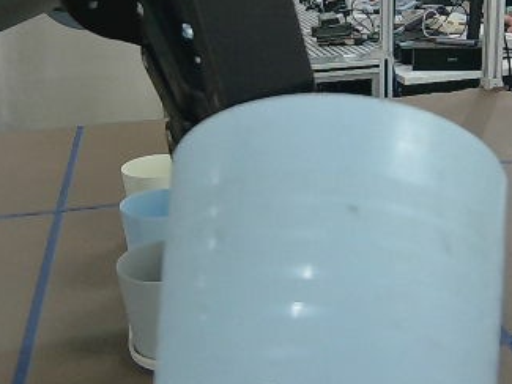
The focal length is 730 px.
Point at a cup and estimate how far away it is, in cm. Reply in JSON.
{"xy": [334, 249], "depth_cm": 14.2}
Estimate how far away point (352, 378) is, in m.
0.14
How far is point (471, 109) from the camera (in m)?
1.30
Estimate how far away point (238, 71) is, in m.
0.20
